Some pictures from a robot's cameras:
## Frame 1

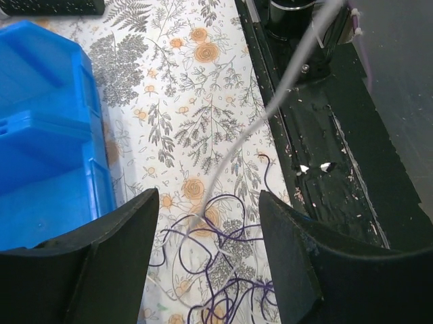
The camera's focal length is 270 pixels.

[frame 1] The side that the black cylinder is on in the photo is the right.
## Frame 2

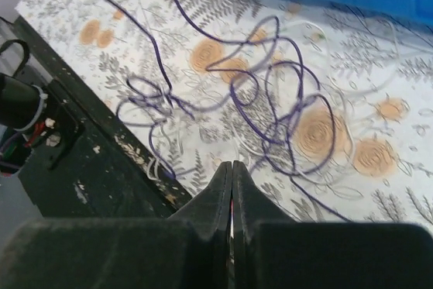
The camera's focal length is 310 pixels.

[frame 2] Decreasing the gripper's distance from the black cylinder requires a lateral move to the left.
